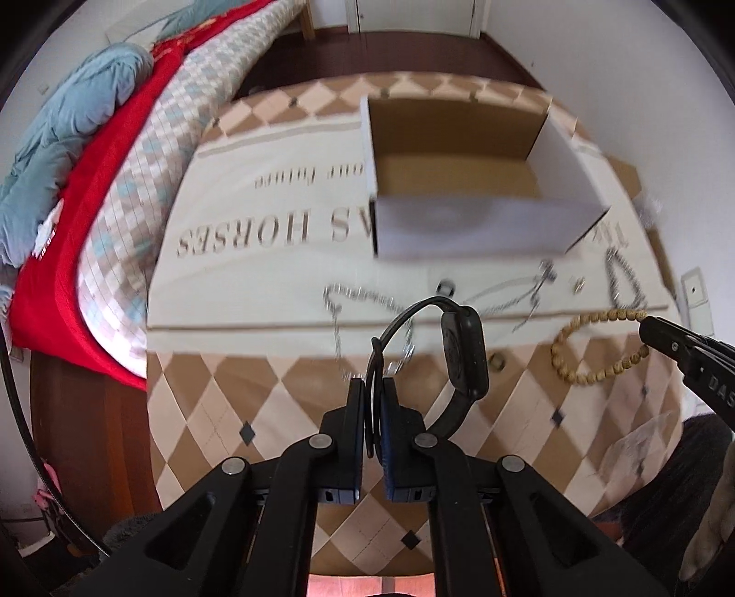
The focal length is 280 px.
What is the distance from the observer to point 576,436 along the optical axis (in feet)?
0.557

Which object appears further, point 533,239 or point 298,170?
point 298,170

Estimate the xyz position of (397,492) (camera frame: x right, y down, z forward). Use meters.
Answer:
(0.008, 0.049, 0.065)

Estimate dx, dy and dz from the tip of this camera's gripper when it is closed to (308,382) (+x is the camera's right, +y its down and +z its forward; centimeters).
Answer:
(-4.4, 1.6, 6.5)

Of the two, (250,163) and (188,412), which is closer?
(188,412)

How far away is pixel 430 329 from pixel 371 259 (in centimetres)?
7.2

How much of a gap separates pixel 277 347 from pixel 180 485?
0.539 feet

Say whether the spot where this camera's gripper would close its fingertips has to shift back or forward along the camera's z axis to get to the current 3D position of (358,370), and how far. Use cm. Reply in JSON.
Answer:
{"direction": "forward", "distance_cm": 6.6}

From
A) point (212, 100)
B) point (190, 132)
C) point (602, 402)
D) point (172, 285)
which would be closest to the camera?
point (602, 402)

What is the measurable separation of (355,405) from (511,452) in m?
0.151

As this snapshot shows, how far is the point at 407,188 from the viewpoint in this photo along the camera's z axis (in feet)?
0.777

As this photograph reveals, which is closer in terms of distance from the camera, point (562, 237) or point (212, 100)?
point (562, 237)

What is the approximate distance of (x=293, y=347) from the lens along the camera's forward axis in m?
0.203

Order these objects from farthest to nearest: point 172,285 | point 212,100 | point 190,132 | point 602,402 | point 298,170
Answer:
point 212,100 → point 190,132 → point 298,170 → point 172,285 → point 602,402

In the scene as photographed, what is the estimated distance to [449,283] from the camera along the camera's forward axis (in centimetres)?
21.1

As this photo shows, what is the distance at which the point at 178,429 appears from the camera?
0.615 ft

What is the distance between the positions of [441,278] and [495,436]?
12.8 centimetres

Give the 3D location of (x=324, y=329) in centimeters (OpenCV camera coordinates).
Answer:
(-3.3, 1.3, 20.6)

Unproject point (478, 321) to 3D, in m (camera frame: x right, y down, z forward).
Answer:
(0.044, 0.004, 0.106)

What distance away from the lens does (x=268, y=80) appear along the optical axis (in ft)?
3.178

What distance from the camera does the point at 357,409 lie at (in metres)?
0.099

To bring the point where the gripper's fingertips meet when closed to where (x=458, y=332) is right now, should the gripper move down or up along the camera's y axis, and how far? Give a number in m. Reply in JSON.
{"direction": "up", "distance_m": 0.027}

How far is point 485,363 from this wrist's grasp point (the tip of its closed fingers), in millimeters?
55

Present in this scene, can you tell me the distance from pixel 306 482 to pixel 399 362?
5.49 inches

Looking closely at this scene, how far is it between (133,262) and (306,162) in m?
0.255

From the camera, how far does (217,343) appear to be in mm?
207

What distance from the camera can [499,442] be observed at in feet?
0.577
